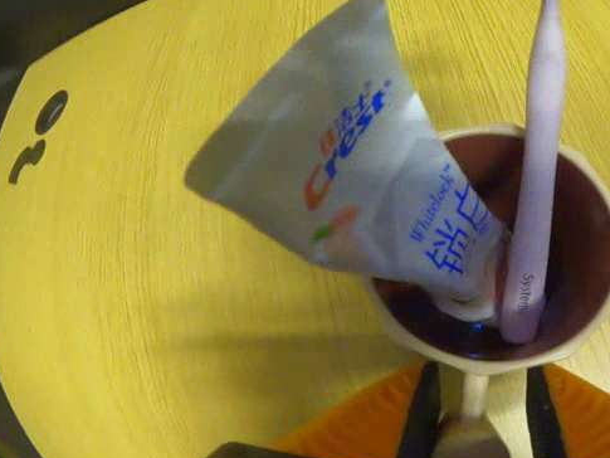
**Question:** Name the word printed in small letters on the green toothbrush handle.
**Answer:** The handle is pale pink-purple; it says "System".

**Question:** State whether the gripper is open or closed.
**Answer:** The gripper's jaws look partly open, with one on each side of the mug's handle.

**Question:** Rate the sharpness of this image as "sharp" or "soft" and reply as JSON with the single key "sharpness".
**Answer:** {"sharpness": "soft"}

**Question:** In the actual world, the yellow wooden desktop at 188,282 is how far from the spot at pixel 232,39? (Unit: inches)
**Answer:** approx 8.3 inches

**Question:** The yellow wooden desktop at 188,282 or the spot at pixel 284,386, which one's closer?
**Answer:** The spot at pixel 284,386 is nearer the lens.

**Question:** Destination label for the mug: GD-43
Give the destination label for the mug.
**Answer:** GD-43

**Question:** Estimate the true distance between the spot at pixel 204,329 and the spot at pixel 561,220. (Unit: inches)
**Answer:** Close to 7.8 inches.

